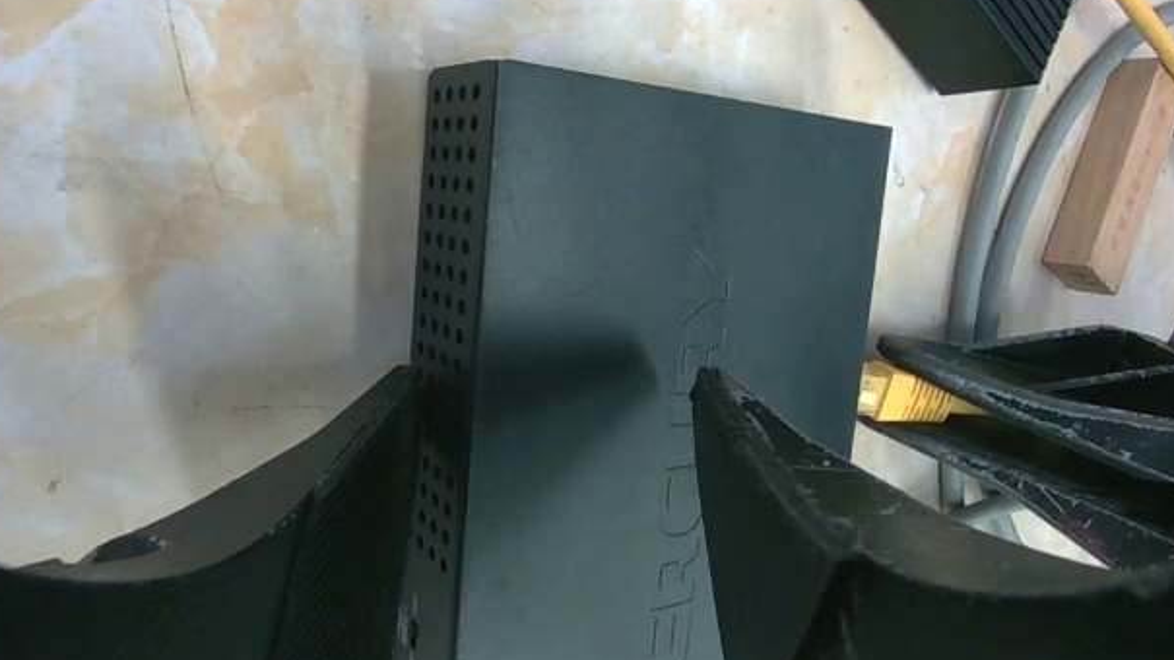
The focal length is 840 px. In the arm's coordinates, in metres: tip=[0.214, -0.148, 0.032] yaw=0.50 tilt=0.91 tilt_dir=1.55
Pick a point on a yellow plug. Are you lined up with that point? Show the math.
Yellow plug: at (899, 398)
Going straight down, the gripper lands at: (560, 390)
Error right in the picture ≈ 0.104 m
Error up in the picture ≈ -0.017 m
Picture right, in the arm's axes = (cos(yaw), sin(yaw)) = (cos(0.50), sin(0.50)) = (0.878, 0.479)
Picture up, in the arm's axes = (-sin(yaw), cos(yaw)) = (-0.479, 0.878)
Move = error right × picture right + error up × picture up = 0.104 × (0.878, 0.479) + (-0.017) × (-0.479, 0.878) = (0.099, 0.035) m
New position = tip + move = (0.214, -0.148) + (0.099, 0.035) = (0.313, -0.113) m
Length of the move = √(0.099² + 0.035²) = 0.105 m
Lined up (within 0.02 m)? 0.105 ≥ 0.02, so no
